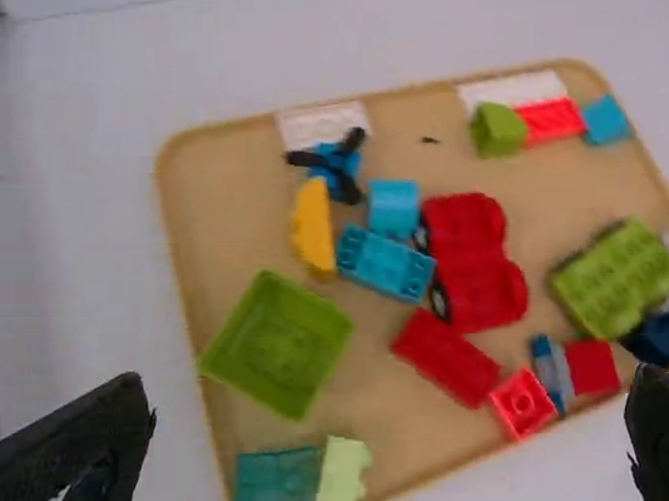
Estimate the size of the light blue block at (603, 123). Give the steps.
Actual span ≈ 3.6 cm
Edge pixels: (592, 101), (612, 140)
Apparent span = √((612 - 592)² + (140 - 101)²) = 44 px
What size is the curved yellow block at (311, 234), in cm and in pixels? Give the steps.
Actual span ≈ 6.0 cm
Edge pixels: (306, 181), (315, 274)
Apparent span = √((315 - 306)² + (274 - 181)²) = 93 px
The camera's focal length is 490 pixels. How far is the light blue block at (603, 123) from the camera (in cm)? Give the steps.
Depth = focal length · actual span / apparent span = 490 · 3.6 / 44 = 40.1 cm
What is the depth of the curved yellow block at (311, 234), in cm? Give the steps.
Depth = focal length · actual span / apparent span = 490 · 6.0 / 93 = 31.6 cm
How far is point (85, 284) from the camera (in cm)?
30.0
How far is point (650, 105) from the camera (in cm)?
45.0
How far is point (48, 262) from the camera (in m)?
0.301
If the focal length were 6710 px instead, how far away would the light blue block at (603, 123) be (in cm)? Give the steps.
Depth = focal length · actual span / apparent span = 6710 · 3.6 / 44 = 549.0 cm
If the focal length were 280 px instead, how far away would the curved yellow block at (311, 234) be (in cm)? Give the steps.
Depth = focal length · actual span / apparent span = 280 · 6.0 / 93 = 18.1 cm
